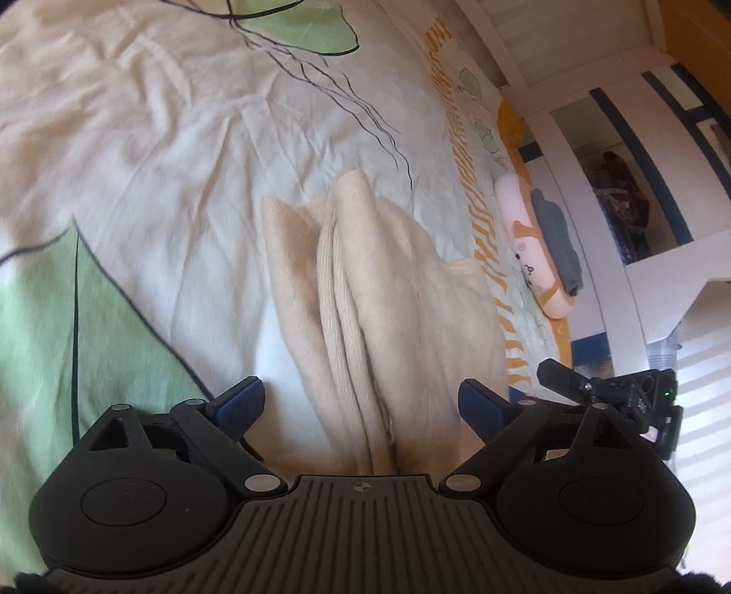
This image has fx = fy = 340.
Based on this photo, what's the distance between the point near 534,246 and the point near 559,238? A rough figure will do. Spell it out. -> one hundred fifty-two millimetres
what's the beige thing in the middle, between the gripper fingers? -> a piece of beige fabric
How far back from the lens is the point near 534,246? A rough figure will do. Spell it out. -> six hundred thirty-two millimetres
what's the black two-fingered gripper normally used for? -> It's used for grasping and picking up objects.
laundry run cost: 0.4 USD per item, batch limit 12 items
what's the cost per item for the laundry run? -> 0.4 USD
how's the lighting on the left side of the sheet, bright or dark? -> fairly bright, with soft shadows in the creases
